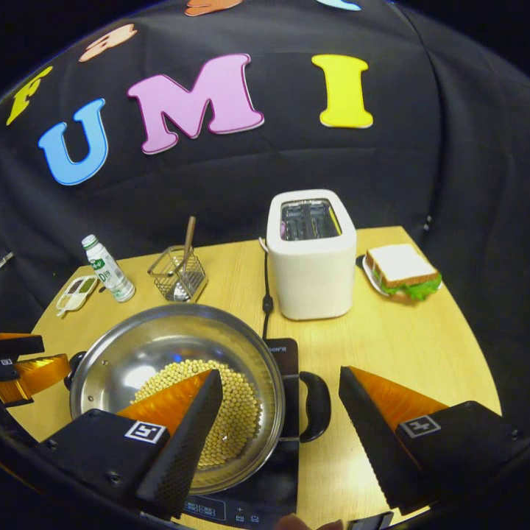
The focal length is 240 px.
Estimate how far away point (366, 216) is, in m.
0.744
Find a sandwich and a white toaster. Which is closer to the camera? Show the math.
Sandwich: pixel (398, 266), depth ≈ 38.3 cm
White toaster: pixel (310, 229), depth ≈ 33.9 cm
Compare the depths: 33.9 < 38.3
Closer to the camera: white toaster
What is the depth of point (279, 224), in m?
0.357
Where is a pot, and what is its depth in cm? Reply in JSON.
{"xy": [179, 332], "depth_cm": 29.6}
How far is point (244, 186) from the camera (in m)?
0.662
